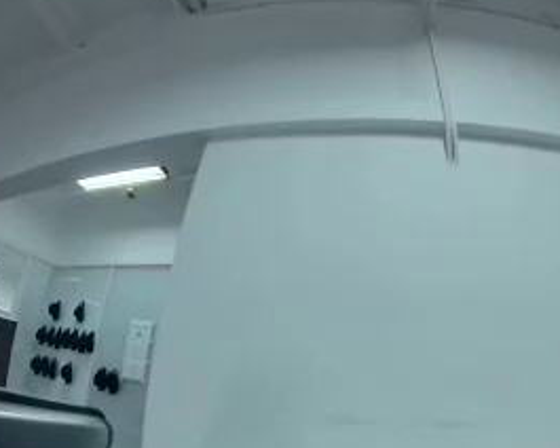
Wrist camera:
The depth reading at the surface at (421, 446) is 0.669 m.
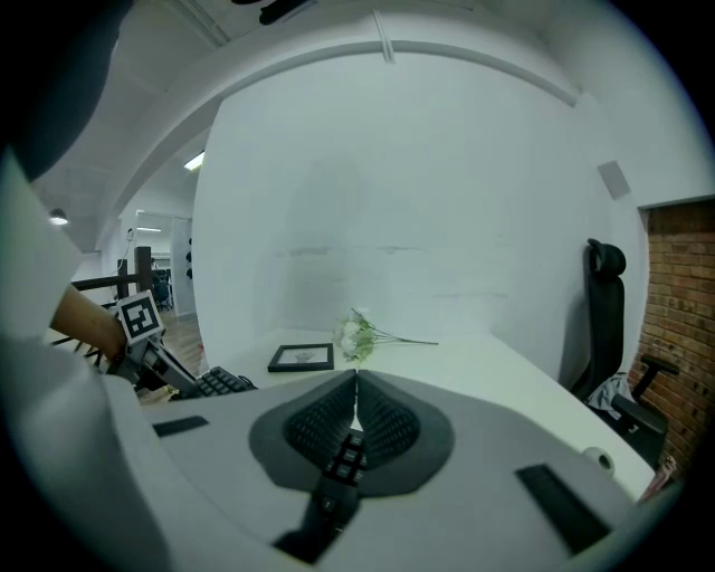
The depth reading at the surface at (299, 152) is 0.529 m.
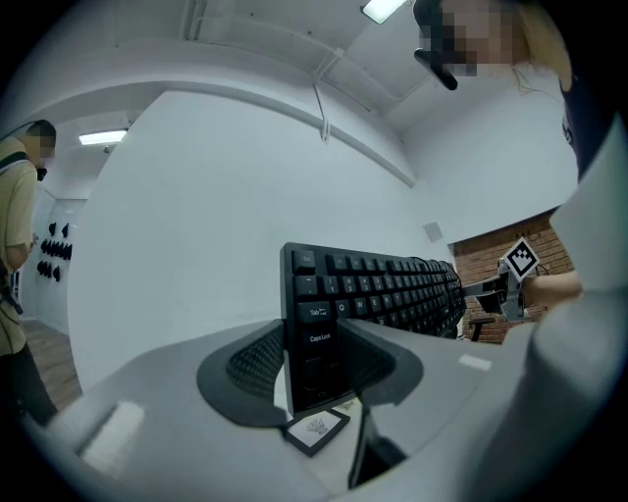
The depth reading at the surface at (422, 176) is 1.504 m.
